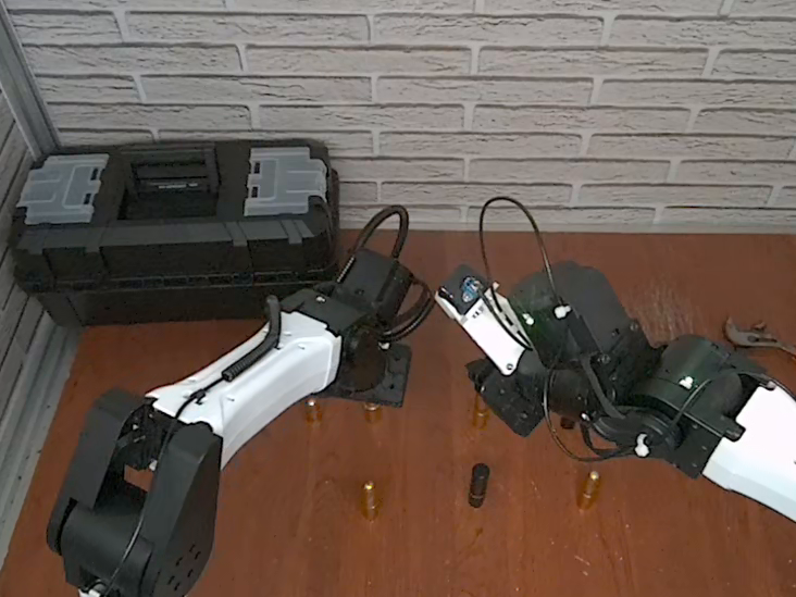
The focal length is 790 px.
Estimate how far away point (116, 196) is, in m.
1.017
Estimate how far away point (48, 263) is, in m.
0.989
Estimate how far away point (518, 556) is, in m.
0.906
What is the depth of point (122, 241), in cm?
98.7
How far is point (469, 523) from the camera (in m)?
0.928
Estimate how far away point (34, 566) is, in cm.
89.7
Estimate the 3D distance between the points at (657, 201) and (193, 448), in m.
0.931
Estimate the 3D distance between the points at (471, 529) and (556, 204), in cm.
54.9
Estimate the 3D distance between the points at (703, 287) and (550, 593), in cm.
52.5
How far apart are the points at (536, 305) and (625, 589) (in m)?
0.491
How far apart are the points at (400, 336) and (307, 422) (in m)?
0.256
